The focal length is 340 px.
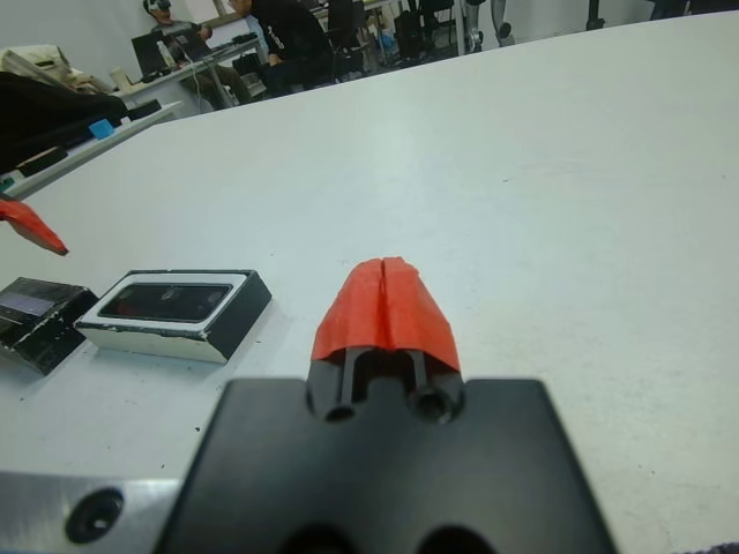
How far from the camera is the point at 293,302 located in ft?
0.638

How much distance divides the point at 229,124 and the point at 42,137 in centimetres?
65.9

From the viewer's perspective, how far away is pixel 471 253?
0.187 meters

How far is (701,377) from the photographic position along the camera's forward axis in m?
0.110

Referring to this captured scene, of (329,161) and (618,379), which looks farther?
(329,161)

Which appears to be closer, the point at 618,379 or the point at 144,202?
the point at 618,379

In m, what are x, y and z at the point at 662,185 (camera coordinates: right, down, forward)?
(0.155, -0.063, 0.188)

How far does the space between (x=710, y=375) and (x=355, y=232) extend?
0.190 m

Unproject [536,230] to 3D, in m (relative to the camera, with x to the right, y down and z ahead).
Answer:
(0.084, -0.037, 0.187)

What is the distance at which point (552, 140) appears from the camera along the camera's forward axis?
26.2cm

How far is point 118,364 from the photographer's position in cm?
19.4

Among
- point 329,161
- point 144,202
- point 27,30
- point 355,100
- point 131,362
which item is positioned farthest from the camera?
point 27,30

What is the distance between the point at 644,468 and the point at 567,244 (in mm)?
109

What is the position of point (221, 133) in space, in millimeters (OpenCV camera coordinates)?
(-279, -289, 600)

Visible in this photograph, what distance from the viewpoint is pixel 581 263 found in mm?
161

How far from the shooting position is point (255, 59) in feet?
8.829

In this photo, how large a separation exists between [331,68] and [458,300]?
2424mm

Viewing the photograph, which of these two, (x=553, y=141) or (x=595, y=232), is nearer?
(x=595, y=232)

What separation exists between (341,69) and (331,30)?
10.09 inches

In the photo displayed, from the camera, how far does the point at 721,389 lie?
4.16 inches

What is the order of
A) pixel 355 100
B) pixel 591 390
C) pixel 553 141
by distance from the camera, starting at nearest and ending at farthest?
pixel 591 390 → pixel 553 141 → pixel 355 100

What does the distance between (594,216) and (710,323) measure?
8.1 cm

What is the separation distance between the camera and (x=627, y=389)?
0.373ft
